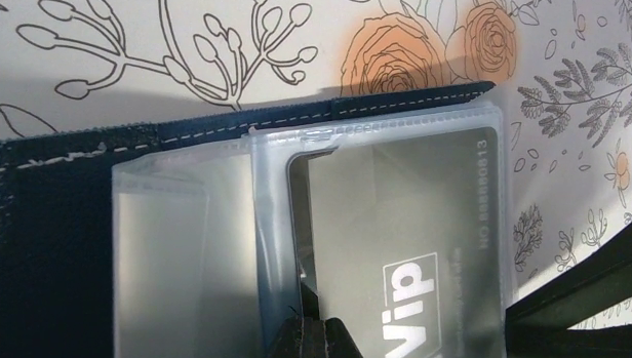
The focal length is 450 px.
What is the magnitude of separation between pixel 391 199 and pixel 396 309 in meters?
0.03

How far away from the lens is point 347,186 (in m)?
0.09

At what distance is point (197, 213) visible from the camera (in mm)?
82

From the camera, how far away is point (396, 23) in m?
0.11

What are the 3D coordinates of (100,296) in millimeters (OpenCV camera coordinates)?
(-37, 20, 75)

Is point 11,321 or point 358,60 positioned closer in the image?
point 11,321

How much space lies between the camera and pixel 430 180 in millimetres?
102

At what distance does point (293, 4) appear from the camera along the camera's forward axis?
0.309ft

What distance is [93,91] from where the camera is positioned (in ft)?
0.24

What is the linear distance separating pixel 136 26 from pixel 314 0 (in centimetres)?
3.9

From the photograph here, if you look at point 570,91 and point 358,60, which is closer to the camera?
point 358,60

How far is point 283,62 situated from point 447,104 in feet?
0.17

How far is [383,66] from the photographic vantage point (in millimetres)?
110

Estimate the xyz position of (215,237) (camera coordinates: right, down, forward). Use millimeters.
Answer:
(-19, 11, 85)

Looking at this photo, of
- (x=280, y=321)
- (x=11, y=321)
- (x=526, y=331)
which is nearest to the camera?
(x=11, y=321)

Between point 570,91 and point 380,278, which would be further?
point 570,91

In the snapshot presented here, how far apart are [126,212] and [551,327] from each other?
0.377 ft

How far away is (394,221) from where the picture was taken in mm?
100

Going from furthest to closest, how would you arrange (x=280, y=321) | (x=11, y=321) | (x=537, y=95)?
(x=537, y=95), (x=280, y=321), (x=11, y=321)

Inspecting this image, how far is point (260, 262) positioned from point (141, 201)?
27mm

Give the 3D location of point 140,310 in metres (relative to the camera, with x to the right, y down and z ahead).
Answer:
(-0.032, 0.023, 0.078)

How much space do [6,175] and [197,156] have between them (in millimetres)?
30

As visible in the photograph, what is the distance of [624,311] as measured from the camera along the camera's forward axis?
20.6 centimetres
